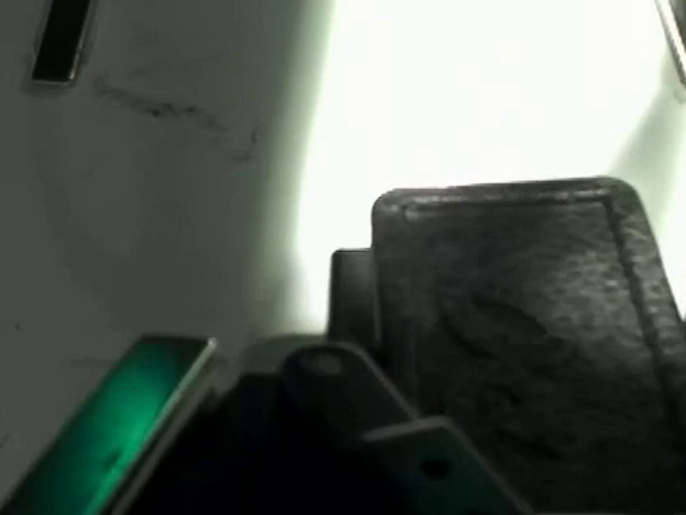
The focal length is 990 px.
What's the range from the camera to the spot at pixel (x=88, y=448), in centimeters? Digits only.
10.5

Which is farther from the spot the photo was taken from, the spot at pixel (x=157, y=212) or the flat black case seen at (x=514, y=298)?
spot at pixel (x=157, y=212)

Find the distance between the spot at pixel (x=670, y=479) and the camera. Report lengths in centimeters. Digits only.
13.4

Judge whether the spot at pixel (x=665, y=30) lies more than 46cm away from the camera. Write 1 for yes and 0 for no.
0

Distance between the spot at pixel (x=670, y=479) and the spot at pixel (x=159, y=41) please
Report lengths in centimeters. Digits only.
15.0

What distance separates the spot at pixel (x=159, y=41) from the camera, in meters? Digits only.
0.227

